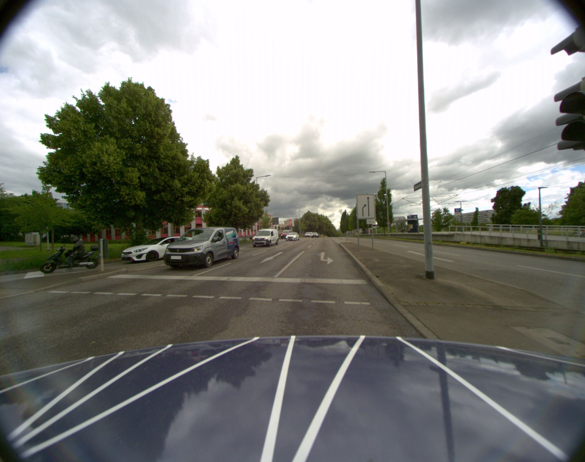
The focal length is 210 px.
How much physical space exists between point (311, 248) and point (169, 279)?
494 inches

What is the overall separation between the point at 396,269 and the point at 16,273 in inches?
671

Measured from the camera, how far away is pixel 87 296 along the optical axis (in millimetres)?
5623

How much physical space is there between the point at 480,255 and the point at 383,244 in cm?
943

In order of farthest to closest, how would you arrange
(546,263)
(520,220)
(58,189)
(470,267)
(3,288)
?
1. (520,220)
2. (58,189)
3. (546,263)
4. (470,267)
5. (3,288)

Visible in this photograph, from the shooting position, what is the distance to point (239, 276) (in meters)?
7.55

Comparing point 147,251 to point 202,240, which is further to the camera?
point 147,251

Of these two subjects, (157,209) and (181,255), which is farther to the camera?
(157,209)

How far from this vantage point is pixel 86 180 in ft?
40.5

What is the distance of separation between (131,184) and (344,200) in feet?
43.5

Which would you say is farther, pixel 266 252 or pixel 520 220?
pixel 520 220

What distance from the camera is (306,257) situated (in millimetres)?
12064

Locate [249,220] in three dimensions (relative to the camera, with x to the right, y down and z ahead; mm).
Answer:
(-6402, -1860, 29817)

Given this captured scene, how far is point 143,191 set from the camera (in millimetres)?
14828

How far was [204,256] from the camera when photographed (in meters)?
8.51

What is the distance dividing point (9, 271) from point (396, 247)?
23739 millimetres

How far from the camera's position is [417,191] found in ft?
19.6

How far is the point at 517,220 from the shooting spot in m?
34.7

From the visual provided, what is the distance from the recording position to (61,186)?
12.5m

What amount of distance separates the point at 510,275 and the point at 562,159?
7.02 m

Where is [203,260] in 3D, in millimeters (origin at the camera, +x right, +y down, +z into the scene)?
(-3741, 1110, 8497)

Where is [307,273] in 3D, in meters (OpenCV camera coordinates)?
(0.53, 1.54, 7.95)

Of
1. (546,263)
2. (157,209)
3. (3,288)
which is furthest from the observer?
(157,209)
